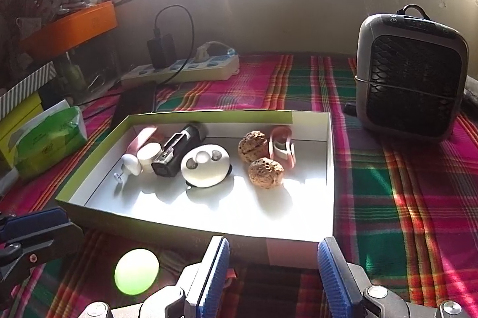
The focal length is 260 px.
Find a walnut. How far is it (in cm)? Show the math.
Pixel: (264, 172)
Edges: (249, 167), (282, 179)
Size in the image = sqrt((282 - 249)^2 + (179 - 167)^2) = 35 px
Physical size: about 2.9 cm
Distance from the camera = focal length * physical size / size in the image = 260 * 2.9 / 35 = 21.5 cm
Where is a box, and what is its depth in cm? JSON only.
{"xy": [278, 227], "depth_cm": 19.1}
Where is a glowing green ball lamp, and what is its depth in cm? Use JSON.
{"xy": [136, 270], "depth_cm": 13.7}
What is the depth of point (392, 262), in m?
0.160
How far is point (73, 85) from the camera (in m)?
0.444
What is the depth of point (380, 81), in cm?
22.7
